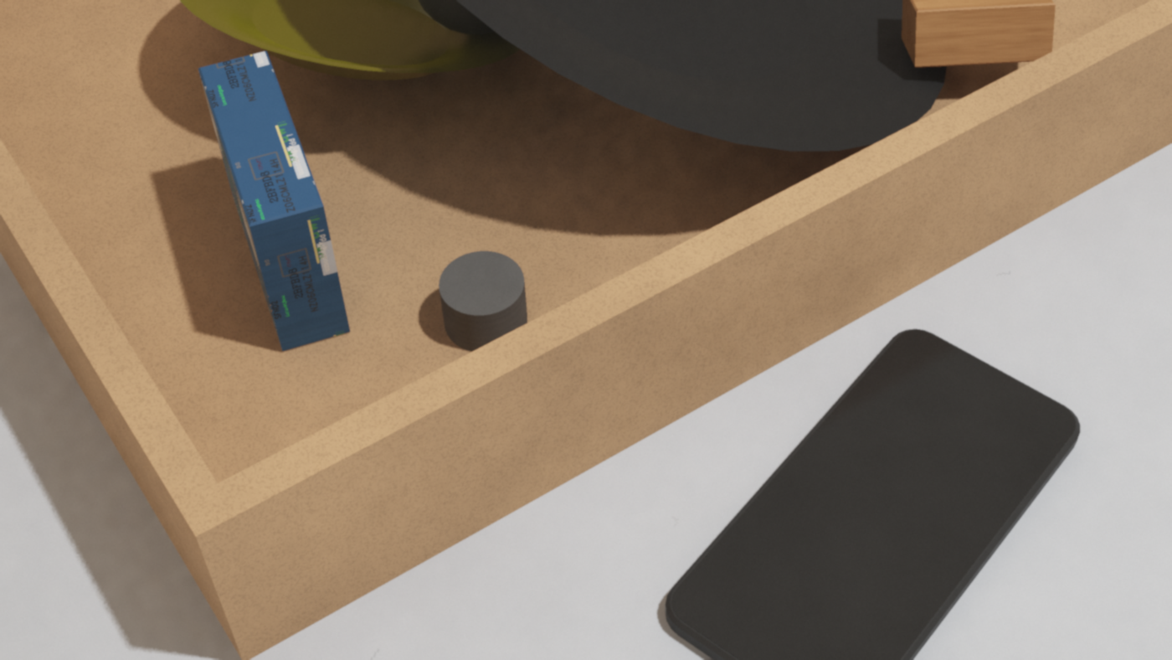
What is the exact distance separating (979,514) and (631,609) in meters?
0.12

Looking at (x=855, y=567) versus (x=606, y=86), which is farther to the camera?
(x=606, y=86)

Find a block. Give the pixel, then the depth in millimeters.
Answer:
[977, 31], 666 millimeters

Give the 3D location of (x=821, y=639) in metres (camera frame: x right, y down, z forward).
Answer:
(0.075, 0.098, 0.530)

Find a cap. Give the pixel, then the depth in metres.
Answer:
(482,298), 0.603 metres

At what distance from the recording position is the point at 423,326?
0.62m

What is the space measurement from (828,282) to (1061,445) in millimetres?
97

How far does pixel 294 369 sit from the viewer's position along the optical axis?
0.61 meters

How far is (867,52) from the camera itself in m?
0.70

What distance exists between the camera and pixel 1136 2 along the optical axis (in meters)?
0.73

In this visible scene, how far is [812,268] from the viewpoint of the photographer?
0.58 meters

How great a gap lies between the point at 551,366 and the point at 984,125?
180 millimetres

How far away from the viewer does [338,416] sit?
598 millimetres

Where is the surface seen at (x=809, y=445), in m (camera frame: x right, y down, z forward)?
(0.077, 0.040, 0.578)

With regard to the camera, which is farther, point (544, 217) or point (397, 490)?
point (544, 217)

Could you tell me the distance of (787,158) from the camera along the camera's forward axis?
67.5cm

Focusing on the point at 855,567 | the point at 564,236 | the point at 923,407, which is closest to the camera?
the point at 855,567

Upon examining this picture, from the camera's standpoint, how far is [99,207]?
0.67 m

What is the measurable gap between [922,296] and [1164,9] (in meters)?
0.14
